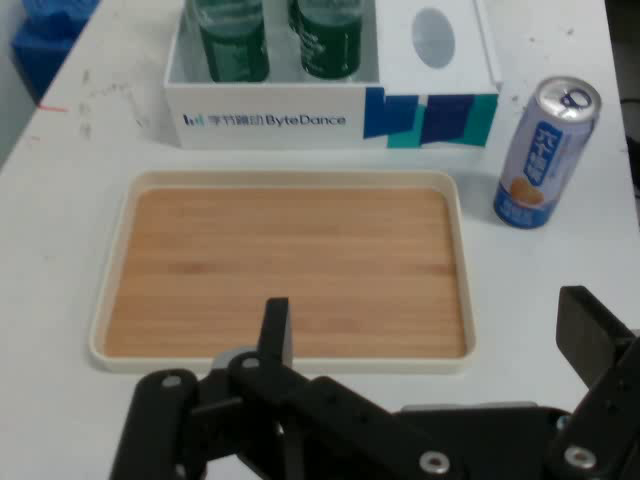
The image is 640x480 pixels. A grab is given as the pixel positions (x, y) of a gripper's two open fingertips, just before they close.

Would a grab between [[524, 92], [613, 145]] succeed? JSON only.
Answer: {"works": true}

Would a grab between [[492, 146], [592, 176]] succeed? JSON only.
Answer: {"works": false, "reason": "slips"}

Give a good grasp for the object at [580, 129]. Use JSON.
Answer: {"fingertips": [[509, 112], [604, 143]]}

